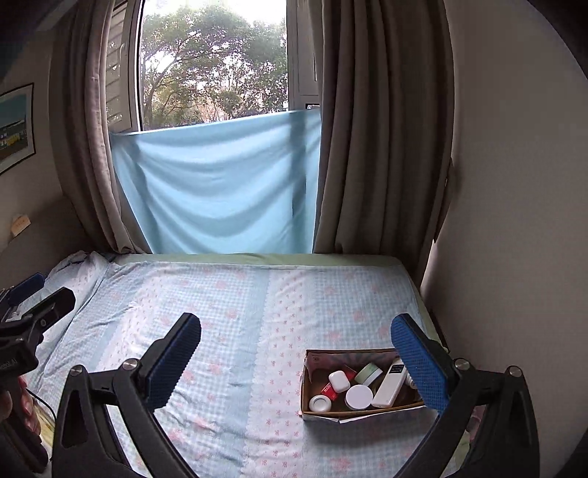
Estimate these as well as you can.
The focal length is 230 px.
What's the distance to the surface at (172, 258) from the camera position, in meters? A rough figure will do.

Somewhere near 1.02 m.

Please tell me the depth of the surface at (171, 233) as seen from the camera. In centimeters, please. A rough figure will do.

It's roughly 124 cm from the lens.

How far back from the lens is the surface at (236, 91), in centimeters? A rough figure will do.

85 cm, roughly.

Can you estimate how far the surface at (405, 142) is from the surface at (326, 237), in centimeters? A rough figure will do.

It comes to 55 cm.

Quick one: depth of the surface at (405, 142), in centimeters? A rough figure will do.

Somewhere near 74 cm.

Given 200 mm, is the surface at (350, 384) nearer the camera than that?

No

